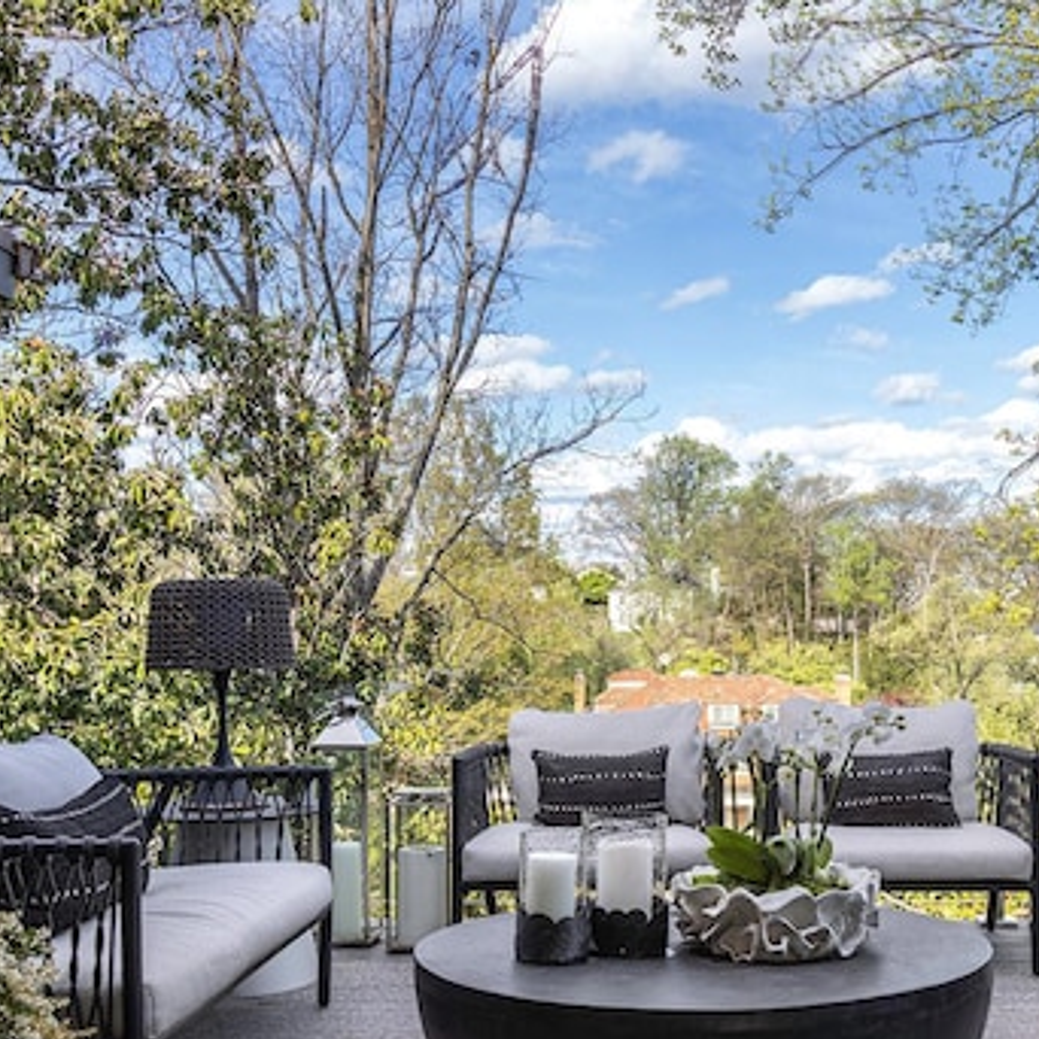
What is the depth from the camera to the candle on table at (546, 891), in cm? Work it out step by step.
Edges: (553, 850), (553, 922)
True size across the view ≈ 14.4 cm
Size in pixels = 922 - 850 = 72 px
Focal length ≈ 1440 px
Distance = focal length · true size / size in pixels = 1440 · 14.4 / 72 = 288.0 cm
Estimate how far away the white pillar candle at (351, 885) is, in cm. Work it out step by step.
Edges: (349, 839), (349, 944)
True size across the view ≈ 33.9 cm
Size in pixels = 944 - 839 = 105 px
Distance = focal length · true size / size in pixels = 1440 · 33.9 / 105 = 464.9 cm
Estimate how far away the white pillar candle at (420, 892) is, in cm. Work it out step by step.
Edges: (413, 844), (410, 950)
True size across the view ≈ 33.4 cm
Size in pixels = √((413 - 410)² + (950 - 844)²) = 106 px
Distance = focal length · true size / size in pixels = 1440 · 33.4 / 106 = 453.7 cm
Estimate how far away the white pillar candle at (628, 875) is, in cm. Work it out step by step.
Edges: (624, 838), (624, 913)
True size across the view ≈ 15.2 cm
Size in pixels = 913 - 838 = 75 px
Distance = focal length · true size / size in pixels = 1440 · 15.2 / 75 = 291.8 cm
